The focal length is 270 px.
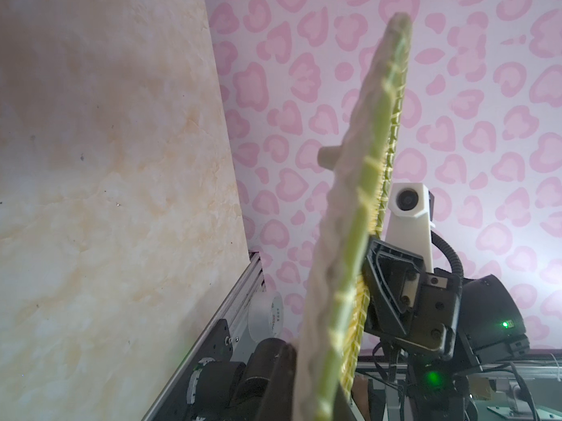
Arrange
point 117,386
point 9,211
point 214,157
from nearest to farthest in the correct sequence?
point 9,211 → point 117,386 → point 214,157

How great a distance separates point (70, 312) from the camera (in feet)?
0.792

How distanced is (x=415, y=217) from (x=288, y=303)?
0.513 metres

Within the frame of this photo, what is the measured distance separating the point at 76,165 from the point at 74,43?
0.101 meters

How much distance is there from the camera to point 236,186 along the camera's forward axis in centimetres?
57.0

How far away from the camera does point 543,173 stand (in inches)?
19.64

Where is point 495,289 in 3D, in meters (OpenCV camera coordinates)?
(0.216, 0.075, 0.258)

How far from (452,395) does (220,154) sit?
0.467 meters

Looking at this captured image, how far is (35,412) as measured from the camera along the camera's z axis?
0.215 metres

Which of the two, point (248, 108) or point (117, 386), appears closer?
point (117, 386)

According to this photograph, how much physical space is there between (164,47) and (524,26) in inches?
23.71

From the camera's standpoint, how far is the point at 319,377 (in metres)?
0.064

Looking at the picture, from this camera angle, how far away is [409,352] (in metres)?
0.203

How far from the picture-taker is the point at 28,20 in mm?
221

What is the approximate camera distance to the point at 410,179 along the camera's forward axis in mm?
559

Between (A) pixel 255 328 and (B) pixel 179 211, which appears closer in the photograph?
(B) pixel 179 211

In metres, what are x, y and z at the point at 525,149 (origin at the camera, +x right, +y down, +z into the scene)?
(0.483, -0.113, 0.495)

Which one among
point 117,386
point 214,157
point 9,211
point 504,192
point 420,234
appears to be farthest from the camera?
point 504,192

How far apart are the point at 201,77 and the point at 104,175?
261 millimetres

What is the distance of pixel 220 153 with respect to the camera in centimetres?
51.6

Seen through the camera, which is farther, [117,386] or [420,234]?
[117,386]

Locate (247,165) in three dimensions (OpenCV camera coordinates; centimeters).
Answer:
(-7.6, -9.5, 62.7)

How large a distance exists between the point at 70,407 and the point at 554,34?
2.669 feet
